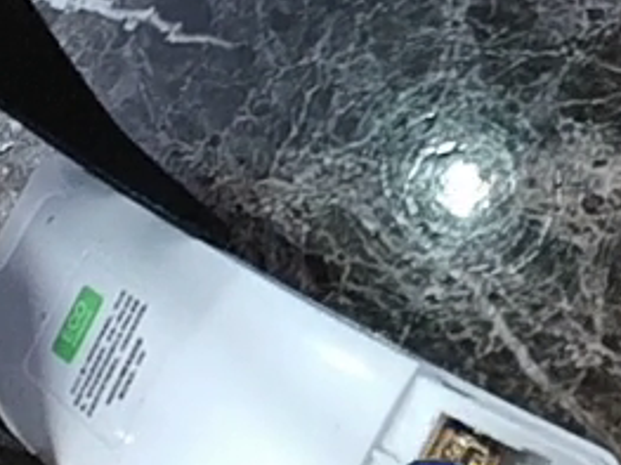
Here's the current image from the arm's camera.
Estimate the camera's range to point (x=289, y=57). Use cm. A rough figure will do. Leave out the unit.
17
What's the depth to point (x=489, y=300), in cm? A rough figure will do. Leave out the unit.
14
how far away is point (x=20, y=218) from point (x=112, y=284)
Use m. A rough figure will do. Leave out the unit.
0.04
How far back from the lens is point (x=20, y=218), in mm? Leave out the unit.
175
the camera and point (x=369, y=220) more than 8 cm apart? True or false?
True.
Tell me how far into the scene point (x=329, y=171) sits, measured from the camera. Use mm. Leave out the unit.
159
